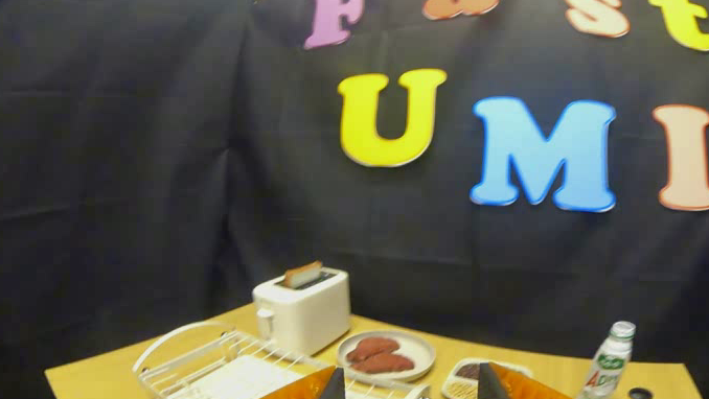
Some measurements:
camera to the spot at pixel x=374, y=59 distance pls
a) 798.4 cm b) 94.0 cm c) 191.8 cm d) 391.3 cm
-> b
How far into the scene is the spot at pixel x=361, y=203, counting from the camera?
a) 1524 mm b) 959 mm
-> b
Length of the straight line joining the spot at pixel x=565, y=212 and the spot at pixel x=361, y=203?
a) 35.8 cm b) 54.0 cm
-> b
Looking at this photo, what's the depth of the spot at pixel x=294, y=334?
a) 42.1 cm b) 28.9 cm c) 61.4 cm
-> c
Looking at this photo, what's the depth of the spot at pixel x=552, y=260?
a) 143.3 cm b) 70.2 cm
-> b
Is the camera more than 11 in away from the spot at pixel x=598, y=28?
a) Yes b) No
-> a
